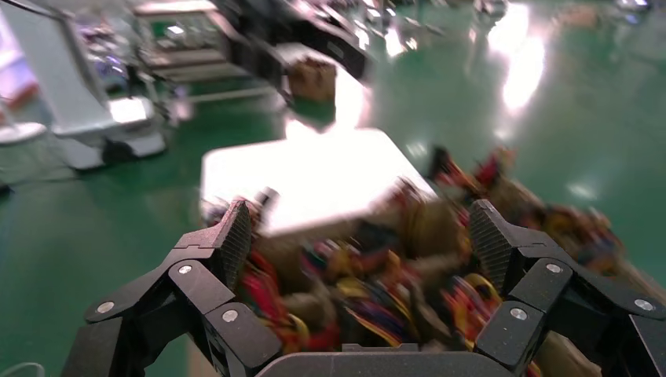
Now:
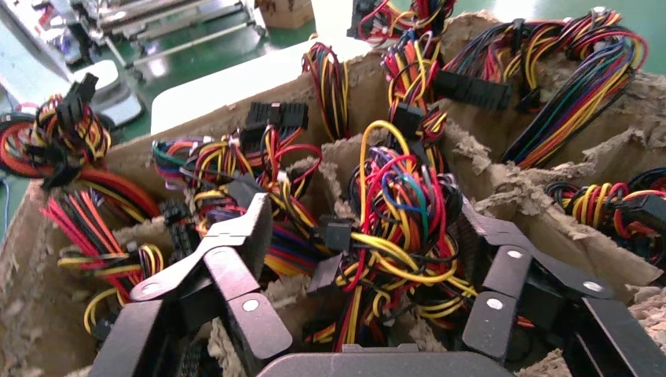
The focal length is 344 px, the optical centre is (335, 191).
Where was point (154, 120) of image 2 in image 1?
[207, 177]
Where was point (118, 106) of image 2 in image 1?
[142, 139]
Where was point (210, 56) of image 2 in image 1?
[235, 109]
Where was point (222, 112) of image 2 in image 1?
[337, 223]
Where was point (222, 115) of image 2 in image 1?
[337, 225]
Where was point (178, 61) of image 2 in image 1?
[203, 106]
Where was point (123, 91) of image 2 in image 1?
[150, 127]
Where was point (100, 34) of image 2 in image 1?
[147, 76]
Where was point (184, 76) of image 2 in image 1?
[209, 124]
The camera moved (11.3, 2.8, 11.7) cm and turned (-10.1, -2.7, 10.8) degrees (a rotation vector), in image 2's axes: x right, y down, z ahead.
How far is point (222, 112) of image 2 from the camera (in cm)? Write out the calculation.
Same point in image 1: (337, 223)
Lens distortion: small
Corrected for the turn = (337, 223) rotated by (10.1, 2.7, -10.8) degrees = (353, 160)
Disparity in x = 353 - 222 = 131 px
Pixels from centre = 353 - 335 = 18 px
Depth = (focal length * move right - pixels from centre * move ahead) / disparity = (344 * 11.3 - 18 * 11.7) / 131 = (3887.2 - 210.6) / 131 = 3676.6 / 131 = 28.1 cm
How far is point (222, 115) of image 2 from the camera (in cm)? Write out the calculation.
Same point in image 1: (337, 225)
Lens distortion: small
Corrected for the turn = (337, 225) rotated by (10.1, 2.7, -10.8) degrees = (354, 162)
Disparity in x = 354 - 222 = 132 px
Pixels from centre = 354 - 335 = 19 px
Depth = (focal length * move right - pixels from centre * move ahead) / disparity = (344 * 11.3 - 19 * 11.7) / 132 = (3887.2 - 222.3) / 132 = 3664.9 / 132 = 27.8 cm
